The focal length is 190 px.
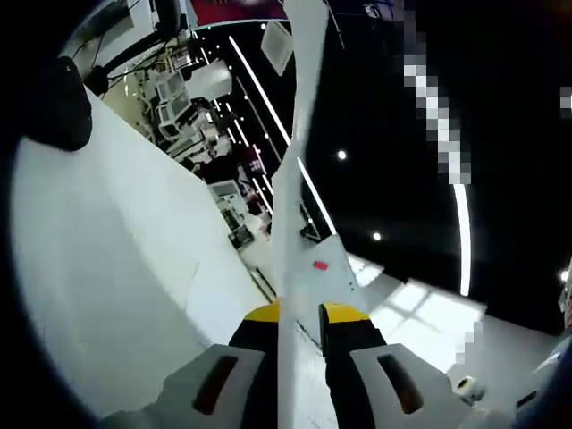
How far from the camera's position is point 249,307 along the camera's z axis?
0.412 m

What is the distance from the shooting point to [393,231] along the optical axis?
3173mm

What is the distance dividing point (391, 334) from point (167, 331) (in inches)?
119.10

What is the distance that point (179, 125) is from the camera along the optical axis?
197.4cm

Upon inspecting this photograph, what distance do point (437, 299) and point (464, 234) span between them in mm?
1393

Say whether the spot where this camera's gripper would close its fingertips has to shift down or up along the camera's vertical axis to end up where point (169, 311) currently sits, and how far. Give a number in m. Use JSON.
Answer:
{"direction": "down", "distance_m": 0.036}

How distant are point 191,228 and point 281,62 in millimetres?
3195

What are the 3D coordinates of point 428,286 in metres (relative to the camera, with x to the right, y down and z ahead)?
(2.184, 1.239, 2.581)

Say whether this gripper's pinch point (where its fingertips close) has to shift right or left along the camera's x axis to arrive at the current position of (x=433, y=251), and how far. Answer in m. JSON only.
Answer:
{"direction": "right", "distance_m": 2.146}

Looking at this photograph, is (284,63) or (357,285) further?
(284,63)

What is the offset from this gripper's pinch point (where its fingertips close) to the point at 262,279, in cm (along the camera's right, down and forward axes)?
(-19.6, 26.2, 74.4)

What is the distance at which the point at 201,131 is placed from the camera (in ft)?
9.273

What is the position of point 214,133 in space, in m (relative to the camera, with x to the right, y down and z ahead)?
(-1.644, -1.507, 2.969)

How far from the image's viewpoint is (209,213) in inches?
25.12

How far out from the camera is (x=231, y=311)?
0.278 metres

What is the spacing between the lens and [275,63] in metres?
2.418

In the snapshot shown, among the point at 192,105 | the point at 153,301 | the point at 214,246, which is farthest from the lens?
the point at 192,105

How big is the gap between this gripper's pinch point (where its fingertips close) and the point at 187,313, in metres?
0.130

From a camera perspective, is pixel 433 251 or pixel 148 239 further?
pixel 433 251

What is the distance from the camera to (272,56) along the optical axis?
2.369 metres

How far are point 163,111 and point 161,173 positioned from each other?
8.677ft

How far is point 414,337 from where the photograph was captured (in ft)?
6.251

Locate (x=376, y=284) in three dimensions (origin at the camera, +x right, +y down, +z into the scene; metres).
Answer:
(1.443, 1.360, 3.324)

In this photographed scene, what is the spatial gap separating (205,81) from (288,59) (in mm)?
3869

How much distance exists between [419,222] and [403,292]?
1.266 metres

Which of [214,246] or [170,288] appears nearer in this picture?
[170,288]

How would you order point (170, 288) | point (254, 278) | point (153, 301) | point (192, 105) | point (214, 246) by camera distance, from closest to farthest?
point (153, 301), point (170, 288), point (214, 246), point (254, 278), point (192, 105)
